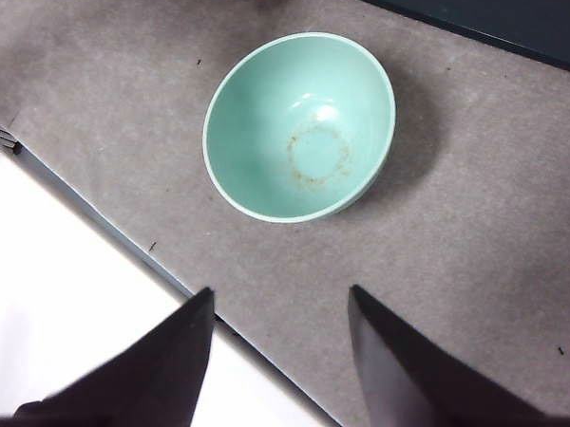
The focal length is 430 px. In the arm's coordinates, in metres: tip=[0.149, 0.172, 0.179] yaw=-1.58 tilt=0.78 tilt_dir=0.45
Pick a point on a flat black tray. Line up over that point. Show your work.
Flat black tray: at (480, 0)
Where the gripper would land: (383, 320)
Gap right in the image ≈ 0.078 m
Gap up in the image ≈ 0.203 m
Image right, in the arm's axes = (cos(yaw), sin(yaw)) = (cos(-1.58), sin(-1.58)) = (-0.009, -1.000)
Image up, in the arm's axes = (-sin(yaw), cos(yaw)) = (1.000, -0.009)
Move = gap right × image right + gap up × image up = 0.078 × (-0.009, -1.000) + 0.203 × (1.000, -0.009) = (0.202, -0.080) m
Target = tip + move = (0.149, 0.172) + (0.202, -0.080) = (0.351, 0.092) m
Distance to move = √(0.202² + (-0.080)²) = 0.217 m
Lined up before the move (within 0.02 m)? 0.217 ≥ 0.02, so no
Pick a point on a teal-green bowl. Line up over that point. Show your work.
Teal-green bowl: at (299, 128)
Where the gripper would land: (383, 320)
Gap right in the image ≈ -0.048 m
Gap up in the image ≈ 0.134 m
Image right, in the arm's axes = (cos(yaw), sin(yaw)) = (cos(-1.58), sin(-1.58)) = (-0.009, -1.000)
Image up, in the arm's axes = (-sin(yaw), cos(yaw)) = (1.000, -0.009)
Move = gap right × image right + gap up × image up = -0.048 × (-0.009, -1.000) + 0.134 × (1.000, -0.009) = (0.134, 0.047) m
Target = tip + move = (0.149, 0.172) + (0.134, 0.047) = (0.283, 0.219) m
Distance to move = √(0.134² + 0.047²) = 0.142 m
Lined up before the move (within 0.02 m)? 0.142 ≥ 0.02, so no
